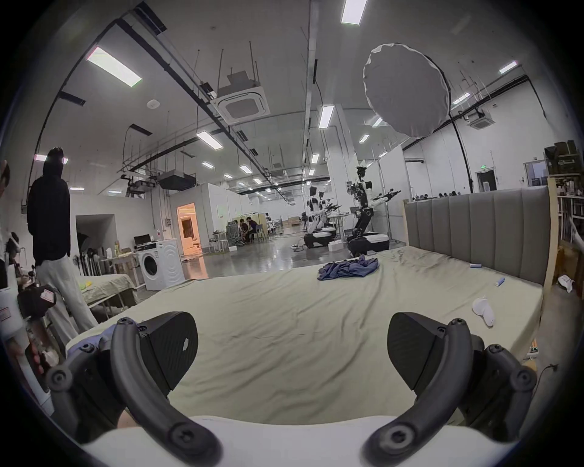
**Question:** Estimate the camera's range to the point at (182,180). Measure in feet. Leave out the unit.
**Answer:** 20.5

**Question:** Quick check: how far is the point at (182,180) from the point at (309,257), in feet? Leave out the unit.
**Answer:** 20.9

**Question:** Is distance camera to the point at (406,240) smaller than 2 ft? True or false?
**Answer:** false

**Question:** Depth to the point at (291,202), please. Measure in feet. Leave out the unit.
**Answer:** 26.9

**Question:** The point at (161,117) is how far from the point at (291,202), in feet? Leave out the unit.
**Answer:** 22.3

**Question:** Quick one: depth of the point at (161,117), in feet? Leave out the unit.
**Answer:** 13.5

**Question:** Give me the range from the camera to the point at (252,85). Measure in feet. Leave out the unit.
**Answer:** 8.0

